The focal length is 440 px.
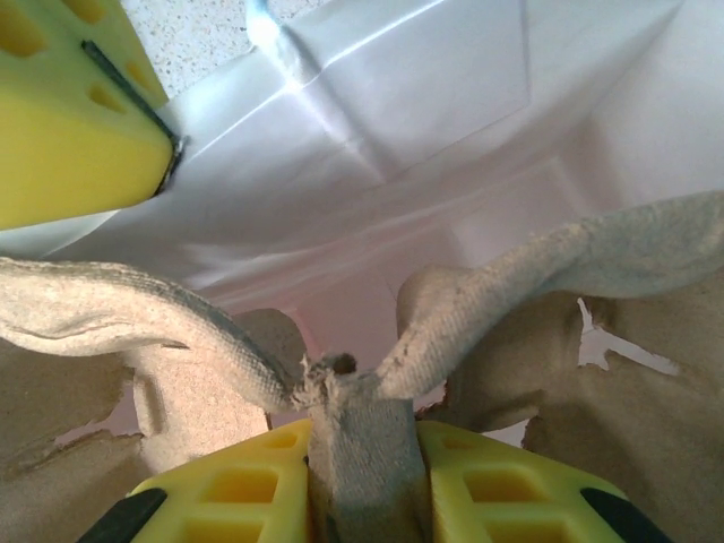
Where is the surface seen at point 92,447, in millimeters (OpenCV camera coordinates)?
(-68, 43, 109)

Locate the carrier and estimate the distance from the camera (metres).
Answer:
(543, 339), 0.102 metres

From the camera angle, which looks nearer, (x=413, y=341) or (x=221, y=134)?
(x=413, y=341)

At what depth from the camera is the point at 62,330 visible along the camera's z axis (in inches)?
2.95

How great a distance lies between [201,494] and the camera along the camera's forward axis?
62 millimetres

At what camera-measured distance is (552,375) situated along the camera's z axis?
10.5 centimetres

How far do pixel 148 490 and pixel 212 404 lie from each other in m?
0.041

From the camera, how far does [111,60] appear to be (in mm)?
74

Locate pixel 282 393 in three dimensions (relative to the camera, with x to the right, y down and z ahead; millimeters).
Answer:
(-12, 17, 64)

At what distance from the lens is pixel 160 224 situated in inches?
4.14

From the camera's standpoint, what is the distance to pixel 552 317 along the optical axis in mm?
100

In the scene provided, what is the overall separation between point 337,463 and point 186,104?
0.066 m

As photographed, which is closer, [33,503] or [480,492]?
[480,492]

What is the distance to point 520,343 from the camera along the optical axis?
10.1cm

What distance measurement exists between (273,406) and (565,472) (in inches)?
1.77

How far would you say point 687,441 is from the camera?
3.78 inches
